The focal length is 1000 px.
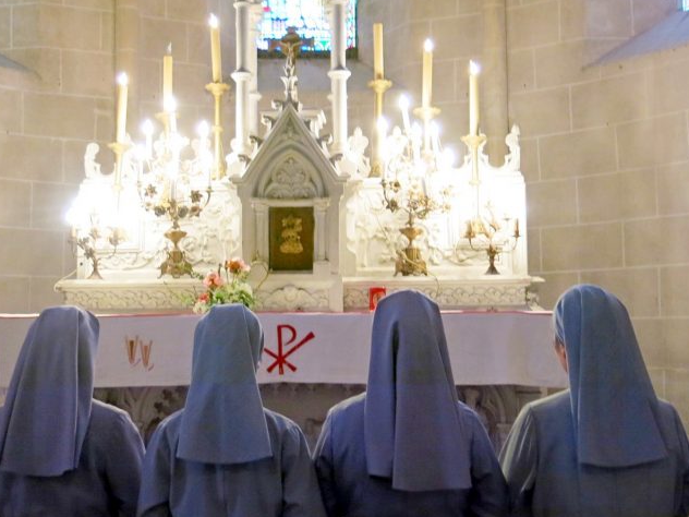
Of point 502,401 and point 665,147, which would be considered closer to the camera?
point 502,401

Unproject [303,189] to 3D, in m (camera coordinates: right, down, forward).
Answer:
(-0.28, -0.47, 6.84)

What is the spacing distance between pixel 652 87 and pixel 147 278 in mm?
4562

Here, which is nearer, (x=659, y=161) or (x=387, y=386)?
(x=387, y=386)

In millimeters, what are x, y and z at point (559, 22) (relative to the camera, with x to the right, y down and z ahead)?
(1952, -2146, 9212)

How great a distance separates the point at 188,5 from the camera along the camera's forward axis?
968cm

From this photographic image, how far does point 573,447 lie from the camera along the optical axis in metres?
3.09

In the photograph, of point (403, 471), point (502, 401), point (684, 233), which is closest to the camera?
point (403, 471)

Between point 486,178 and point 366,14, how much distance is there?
3.83 metres

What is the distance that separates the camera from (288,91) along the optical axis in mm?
6900

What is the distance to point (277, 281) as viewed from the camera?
6.69 meters

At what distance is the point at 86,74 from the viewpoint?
30.2 feet

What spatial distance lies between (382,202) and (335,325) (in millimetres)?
1536

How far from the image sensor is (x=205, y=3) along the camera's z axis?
977cm

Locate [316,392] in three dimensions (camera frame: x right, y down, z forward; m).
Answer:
(-0.18, 0.88, 6.61)

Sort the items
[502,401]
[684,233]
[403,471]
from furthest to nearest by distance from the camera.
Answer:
[684,233] → [502,401] → [403,471]

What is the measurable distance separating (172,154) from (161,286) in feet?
3.14

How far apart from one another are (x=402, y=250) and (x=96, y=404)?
3.94 meters

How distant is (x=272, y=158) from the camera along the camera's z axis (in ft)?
22.4

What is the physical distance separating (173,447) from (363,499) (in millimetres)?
601

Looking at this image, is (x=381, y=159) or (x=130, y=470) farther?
(x=381, y=159)

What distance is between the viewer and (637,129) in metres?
8.69

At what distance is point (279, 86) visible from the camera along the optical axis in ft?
32.0
